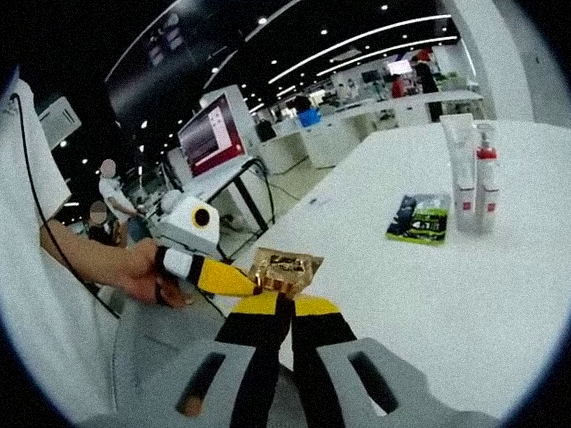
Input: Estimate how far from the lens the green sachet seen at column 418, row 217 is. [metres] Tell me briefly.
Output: Maybe 0.312 meters.
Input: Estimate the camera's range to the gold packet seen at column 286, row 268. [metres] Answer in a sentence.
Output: It's roughly 0.127 meters from the lens.
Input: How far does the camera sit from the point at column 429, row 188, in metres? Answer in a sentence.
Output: The depth is 0.368 meters.
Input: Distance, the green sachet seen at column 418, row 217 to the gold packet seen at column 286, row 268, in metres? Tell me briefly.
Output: 0.316 meters
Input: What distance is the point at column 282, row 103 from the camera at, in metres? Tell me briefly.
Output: 4.777 meters.
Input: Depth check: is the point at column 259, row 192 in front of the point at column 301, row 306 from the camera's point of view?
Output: nope
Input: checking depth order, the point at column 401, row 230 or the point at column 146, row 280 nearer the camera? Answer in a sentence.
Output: That would be the point at column 146, row 280.
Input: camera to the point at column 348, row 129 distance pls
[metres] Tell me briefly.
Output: Estimated at 2.513 meters.
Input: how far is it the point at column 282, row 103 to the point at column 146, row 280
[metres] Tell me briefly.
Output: Estimated: 5.552 meters.
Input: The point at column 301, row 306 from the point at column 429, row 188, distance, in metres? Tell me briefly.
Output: 0.443 meters
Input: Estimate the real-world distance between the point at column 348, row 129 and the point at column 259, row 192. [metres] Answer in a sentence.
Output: The distance is about 1.579 meters.
